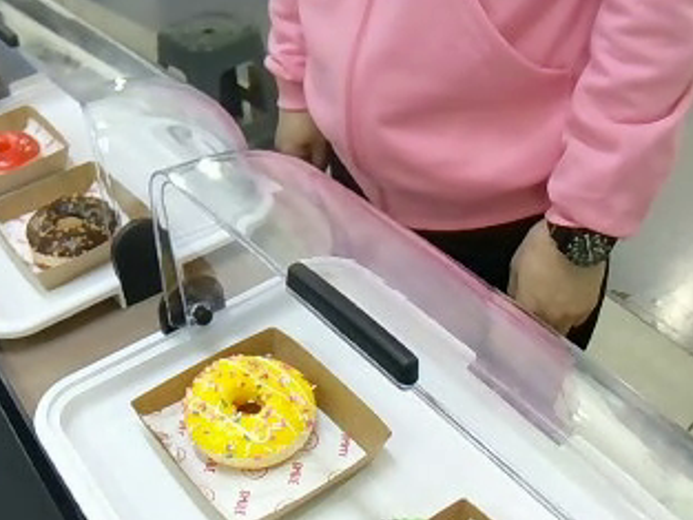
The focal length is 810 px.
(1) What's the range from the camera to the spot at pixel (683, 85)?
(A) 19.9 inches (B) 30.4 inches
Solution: A
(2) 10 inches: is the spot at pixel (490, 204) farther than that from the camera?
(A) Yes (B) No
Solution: A
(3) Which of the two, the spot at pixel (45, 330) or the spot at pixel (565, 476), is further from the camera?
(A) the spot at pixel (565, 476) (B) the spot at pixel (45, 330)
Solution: B
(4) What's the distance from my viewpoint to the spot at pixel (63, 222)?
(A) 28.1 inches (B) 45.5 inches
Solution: A
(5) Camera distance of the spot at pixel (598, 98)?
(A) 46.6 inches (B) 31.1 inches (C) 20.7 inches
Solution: C
